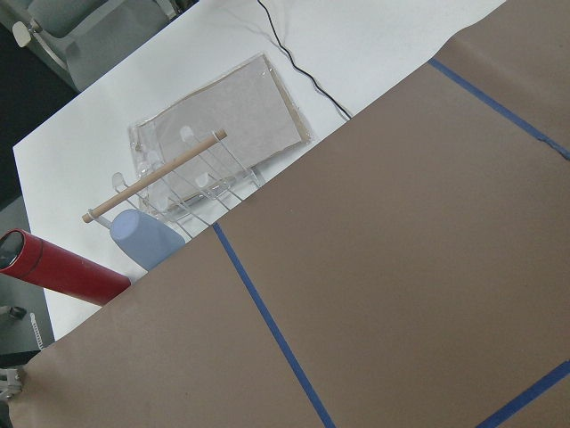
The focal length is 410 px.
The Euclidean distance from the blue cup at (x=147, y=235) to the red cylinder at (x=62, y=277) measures 0.14 m.
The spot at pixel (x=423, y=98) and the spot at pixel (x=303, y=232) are 0.26 m apart.
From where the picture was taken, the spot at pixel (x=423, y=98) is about 0.59 m away.
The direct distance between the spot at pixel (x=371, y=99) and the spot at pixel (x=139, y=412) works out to 0.62 m.
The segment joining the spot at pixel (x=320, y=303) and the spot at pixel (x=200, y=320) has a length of 0.17 m.
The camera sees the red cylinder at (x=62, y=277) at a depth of 0.60 m.
